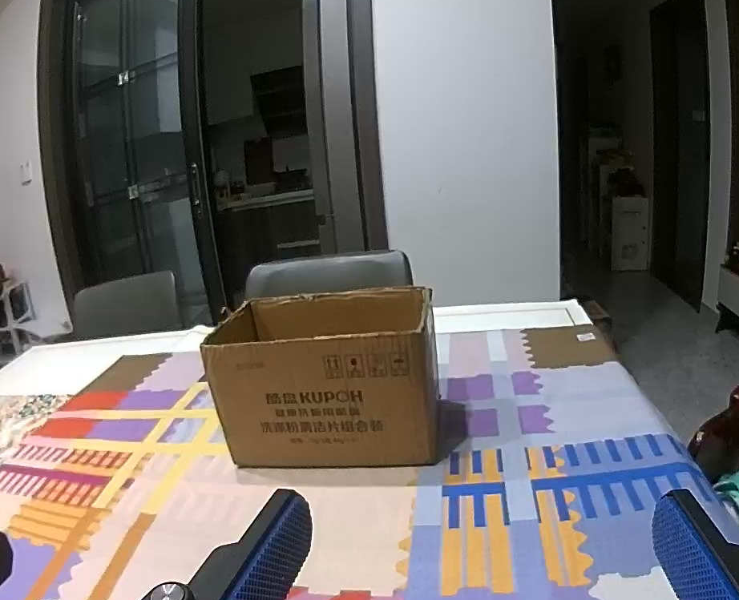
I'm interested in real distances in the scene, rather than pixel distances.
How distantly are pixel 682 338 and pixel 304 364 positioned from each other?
2.455 m

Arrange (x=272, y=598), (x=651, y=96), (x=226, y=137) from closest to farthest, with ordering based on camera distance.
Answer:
(x=272, y=598) < (x=651, y=96) < (x=226, y=137)

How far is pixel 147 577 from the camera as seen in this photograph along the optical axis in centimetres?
37.7

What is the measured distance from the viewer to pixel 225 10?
334.6 centimetres

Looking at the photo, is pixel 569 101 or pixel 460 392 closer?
pixel 460 392

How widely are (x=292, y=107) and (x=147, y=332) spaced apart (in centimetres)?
309.9

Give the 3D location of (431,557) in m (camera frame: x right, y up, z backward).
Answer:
(0.044, -0.211, -0.365)

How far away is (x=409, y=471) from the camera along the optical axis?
48.5 cm

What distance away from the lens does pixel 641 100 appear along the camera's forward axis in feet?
10.288

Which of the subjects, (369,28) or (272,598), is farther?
(369,28)

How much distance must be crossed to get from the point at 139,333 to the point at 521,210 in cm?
122.9

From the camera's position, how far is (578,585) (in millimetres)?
302

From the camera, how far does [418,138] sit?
5.177 feet

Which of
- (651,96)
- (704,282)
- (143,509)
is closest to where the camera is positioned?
(143,509)

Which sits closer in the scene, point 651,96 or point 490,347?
point 490,347

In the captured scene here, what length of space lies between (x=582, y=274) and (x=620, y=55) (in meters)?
1.930

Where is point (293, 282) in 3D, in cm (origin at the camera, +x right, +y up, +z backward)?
(-16.2, 3.9, -104.9)

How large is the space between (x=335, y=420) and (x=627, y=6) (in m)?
4.066

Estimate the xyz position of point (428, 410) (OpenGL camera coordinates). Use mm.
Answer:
(56, -106, -466)

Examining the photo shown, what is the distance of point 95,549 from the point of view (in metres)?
0.416

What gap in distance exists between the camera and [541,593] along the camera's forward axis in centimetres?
30.4

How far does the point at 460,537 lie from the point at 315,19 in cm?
190.5

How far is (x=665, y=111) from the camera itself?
111.78 inches
